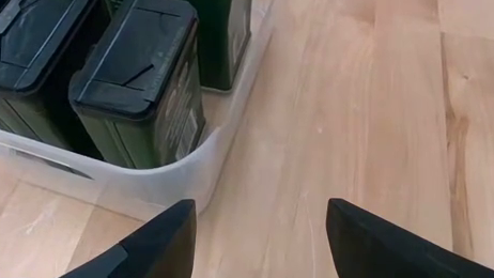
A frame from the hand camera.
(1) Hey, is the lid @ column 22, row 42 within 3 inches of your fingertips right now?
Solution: Nope.
